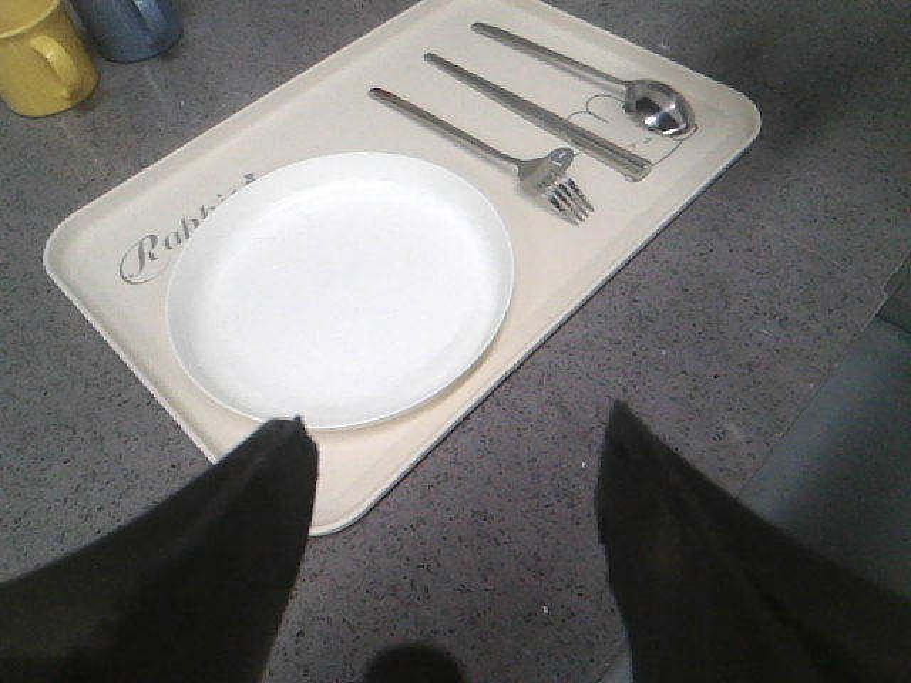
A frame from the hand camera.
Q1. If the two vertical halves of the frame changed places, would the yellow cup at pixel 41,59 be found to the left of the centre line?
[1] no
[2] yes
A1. 1

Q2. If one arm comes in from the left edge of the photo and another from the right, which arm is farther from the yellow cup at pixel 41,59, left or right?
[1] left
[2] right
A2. 2

